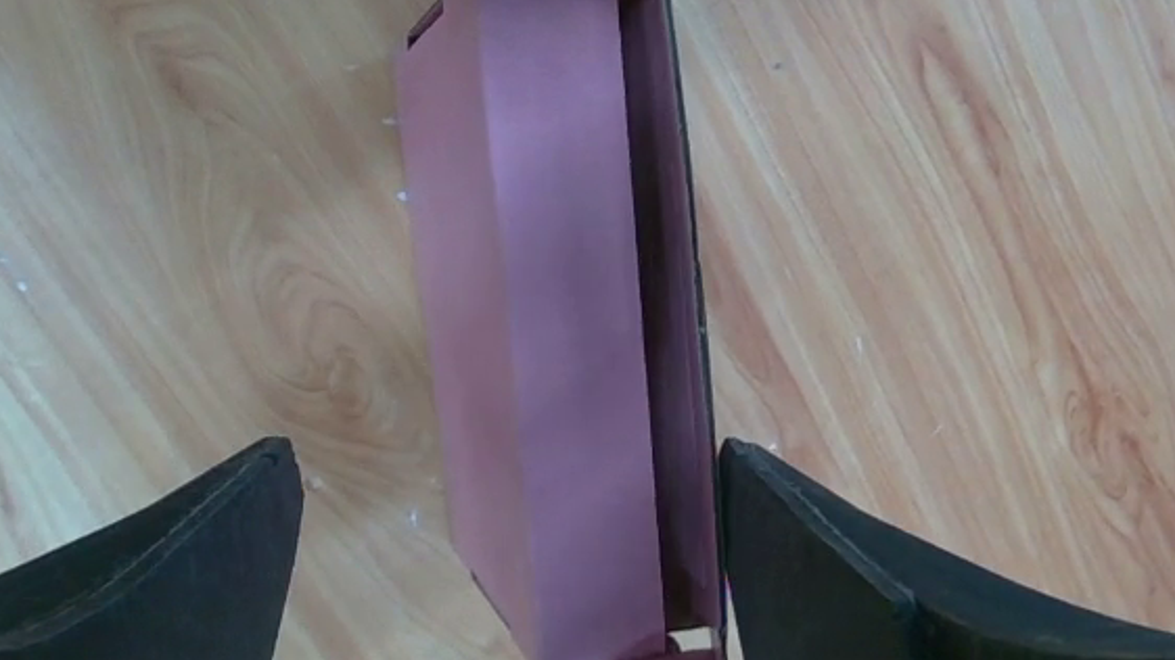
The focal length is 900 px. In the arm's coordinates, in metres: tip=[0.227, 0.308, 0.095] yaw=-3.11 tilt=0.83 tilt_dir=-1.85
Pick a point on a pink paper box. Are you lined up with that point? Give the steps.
Pink paper box: pixel (540, 111)
Where the gripper would land if lowered vertically: (388, 403)
Offset right in the image ~ 0.012 m
Offset up in the image ~ 0.059 m
Image right, in the arm's axes = (cos(yaw), sin(yaw)) = (cos(-3.11), sin(-3.11)) = (-1.000, -0.032)
Image up, in the arm's axes = (-sin(yaw), cos(yaw)) = (0.032, -1.000)
Move = offset right * image right + offset up * image up = 0.012 * (-1.000, -0.032) + 0.059 * (0.032, -1.000) = (-0.010, -0.059) m
Target = tip + move = (0.227, 0.308) + (-0.010, -0.059) = (0.217, 0.249) m
Distance to move = sqrt((-0.010)**2 + (-0.059)**2) = 0.060 m
Lined up (within 0.02 m)? 0.060 >= 0.02, so no
